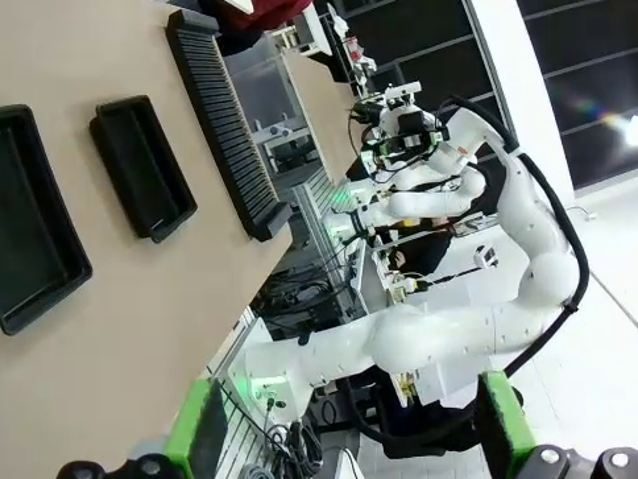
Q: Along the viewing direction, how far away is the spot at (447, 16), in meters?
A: Somewhere near 4.764 m.
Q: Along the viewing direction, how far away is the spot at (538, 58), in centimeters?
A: Its depth is about 461.9 cm.
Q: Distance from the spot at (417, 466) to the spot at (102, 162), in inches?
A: Roughly 114.8 in.
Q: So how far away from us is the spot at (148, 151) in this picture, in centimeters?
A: Roughly 66.5 cm from the viewpoint.
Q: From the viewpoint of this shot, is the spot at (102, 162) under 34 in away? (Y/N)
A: Y.
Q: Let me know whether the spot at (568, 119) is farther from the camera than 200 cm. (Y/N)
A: Y.
